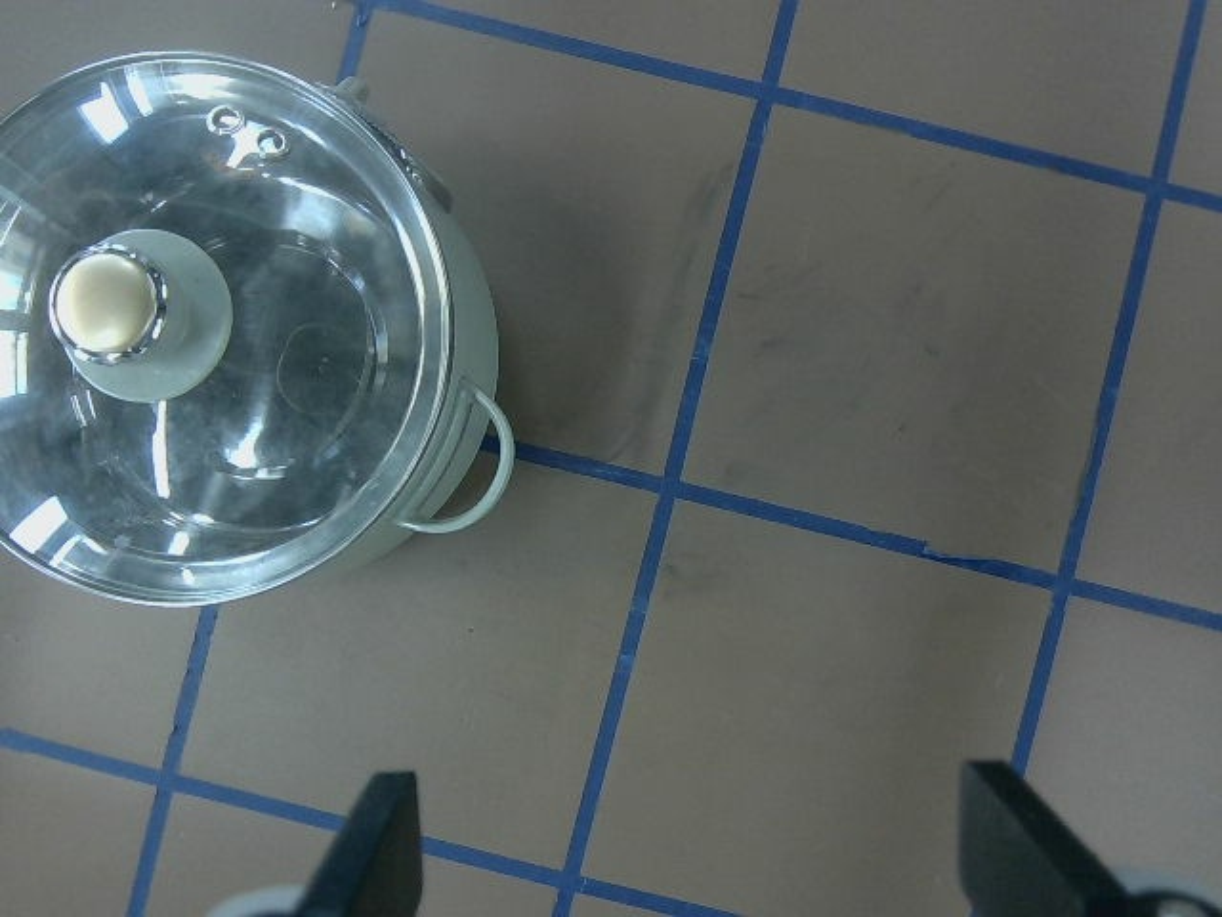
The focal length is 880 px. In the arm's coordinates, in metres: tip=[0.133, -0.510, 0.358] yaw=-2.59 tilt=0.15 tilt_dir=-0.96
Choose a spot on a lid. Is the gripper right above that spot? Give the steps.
Lid: at (226, 297)
Spot straight below the gripper: (644, 589)
Gap right in the image ≈ -0.172 m
Gap up in the image ≈ 0.139 m
Image right, in the arm's axes = (cos(yaw), sin(yaw)) = (cos(-2.59), sin(-2.59)) = (-0.852, -0.524)
Image up, in the arm's axes = (-sin(yaw), cos(yaw)) = (0.524, -0.852)
Move = gap right * image right + gap up * image up = -0.172 * (-0.852, -0.524) + 0.139 * (0.524, -0.852) = (0.219, -0.028) m
Goal = tip + move = (0.133, -0.510) + (0.219, -0.028) = (0.352, -0.538) m
Distance to move = sqrt(0.219^2 + (-0.028)^2) = 0.221 m
Lined up (within 0.02 m)? 0.221 >= 0.02, so no
